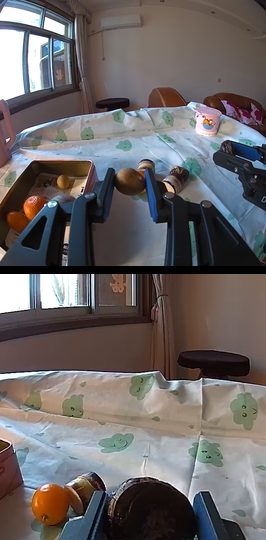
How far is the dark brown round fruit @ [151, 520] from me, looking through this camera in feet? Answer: It's roughly 0.3 ft from the lens.
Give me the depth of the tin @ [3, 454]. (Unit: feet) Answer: 0.8 ft or so.
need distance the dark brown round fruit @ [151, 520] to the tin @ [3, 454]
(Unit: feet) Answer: Estimated: 0.7 ft.
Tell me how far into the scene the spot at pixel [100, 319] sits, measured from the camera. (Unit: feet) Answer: That's 6.1 ft.
